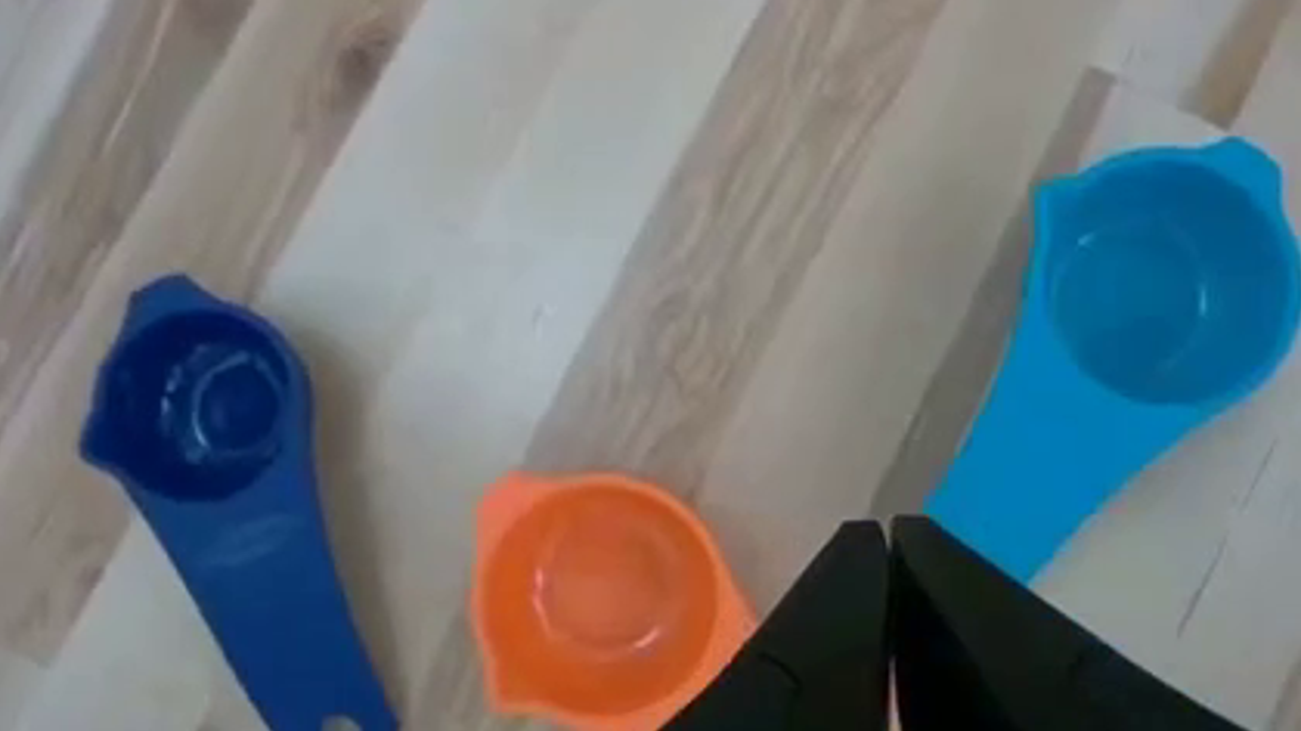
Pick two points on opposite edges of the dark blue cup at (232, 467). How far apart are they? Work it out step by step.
True span ~ 12.5 cm
Edge pixels: (128, 311), (395, 710)
Span in the image = sqrt((395 - 128)**2 + (710 - 311)**2) = 480 px
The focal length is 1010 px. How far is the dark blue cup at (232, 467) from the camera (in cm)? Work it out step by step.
Depth = focal length * true span / span in the image = 1010 * 12.5 / 480 = 26.3 cm
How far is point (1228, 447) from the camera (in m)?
0.277
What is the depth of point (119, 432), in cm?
25.9
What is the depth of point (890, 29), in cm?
28.8
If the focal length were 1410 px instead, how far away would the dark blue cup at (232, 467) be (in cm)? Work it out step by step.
Depth = focal length * true span / span in the image = 1410 * 12.5 / 480 = 36.7 cm
